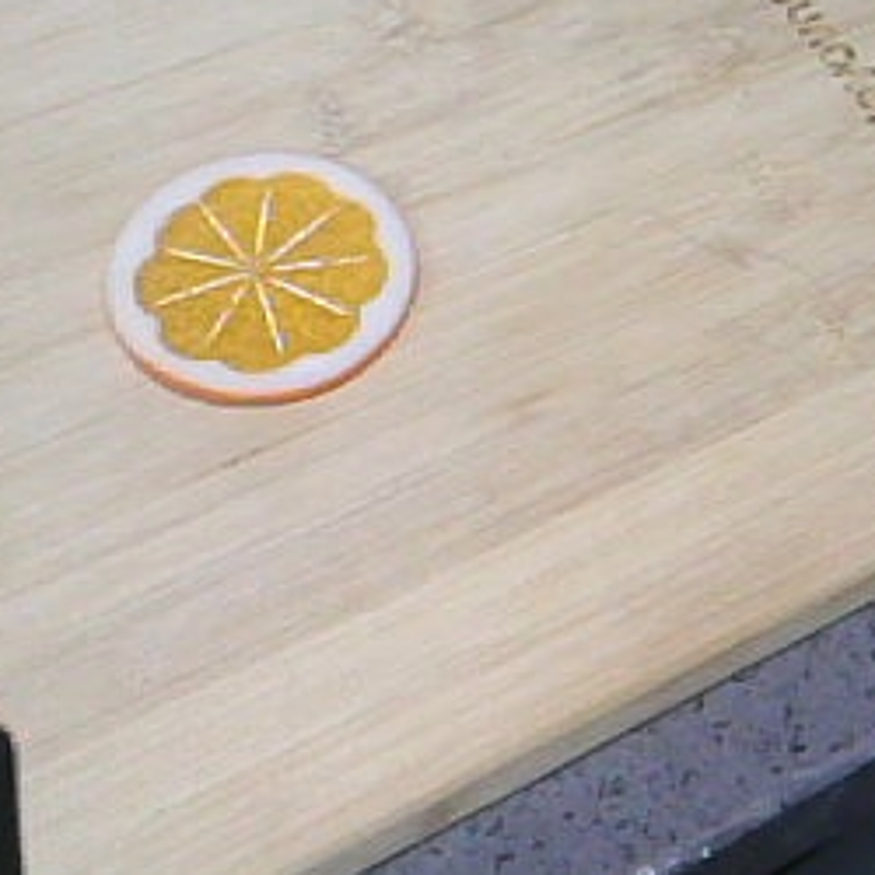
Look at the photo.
<question>Determine whether the orange @ (264, 271) is wider than 4 centimetres. Answer yes or no.</question>
<answer>yes</answer>
